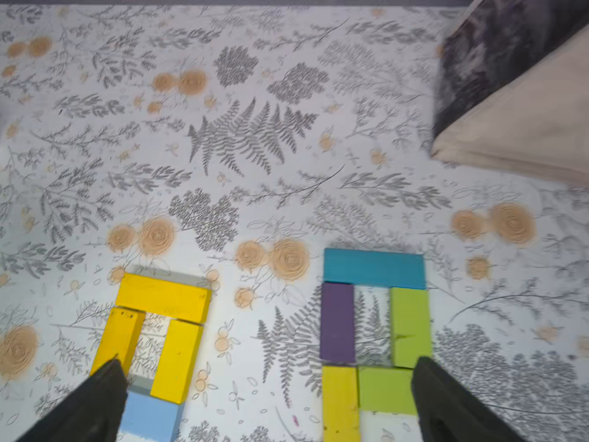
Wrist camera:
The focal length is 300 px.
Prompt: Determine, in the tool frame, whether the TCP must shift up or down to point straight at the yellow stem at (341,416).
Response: down

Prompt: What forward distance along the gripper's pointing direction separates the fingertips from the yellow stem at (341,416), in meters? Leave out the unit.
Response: 0.081

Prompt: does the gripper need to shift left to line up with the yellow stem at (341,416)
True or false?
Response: false

